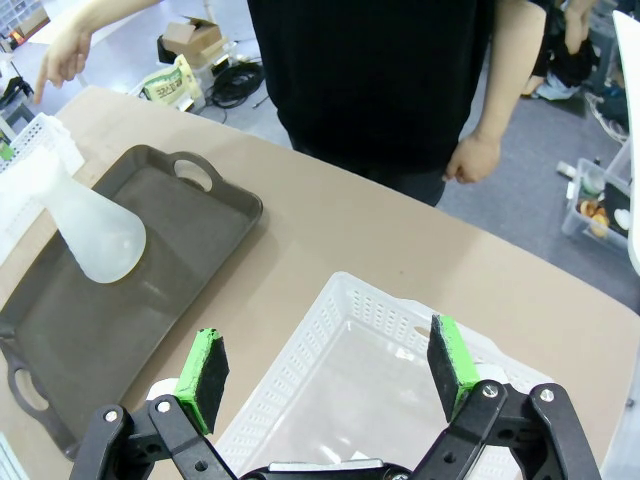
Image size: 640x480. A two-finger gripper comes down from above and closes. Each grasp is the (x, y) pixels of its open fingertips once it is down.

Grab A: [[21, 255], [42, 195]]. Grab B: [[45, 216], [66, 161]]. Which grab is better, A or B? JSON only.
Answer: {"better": "B", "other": "finger_hits_object"}

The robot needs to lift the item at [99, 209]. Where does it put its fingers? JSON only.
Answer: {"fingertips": [[37, 218], [82, 167]]}

